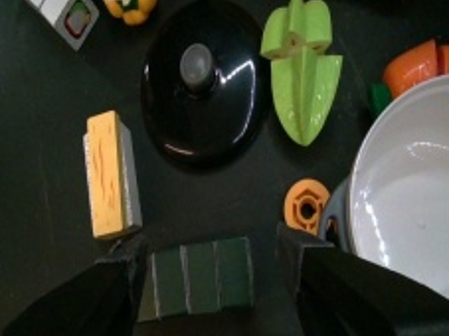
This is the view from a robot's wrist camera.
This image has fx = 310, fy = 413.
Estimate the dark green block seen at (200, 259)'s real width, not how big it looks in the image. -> Roughly 2 centimeters
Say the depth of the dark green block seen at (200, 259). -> Roughly 22 centimeters
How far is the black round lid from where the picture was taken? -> Roughly 25 centimeters
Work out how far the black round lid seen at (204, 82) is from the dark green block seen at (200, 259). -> Roughly 11 centimeters
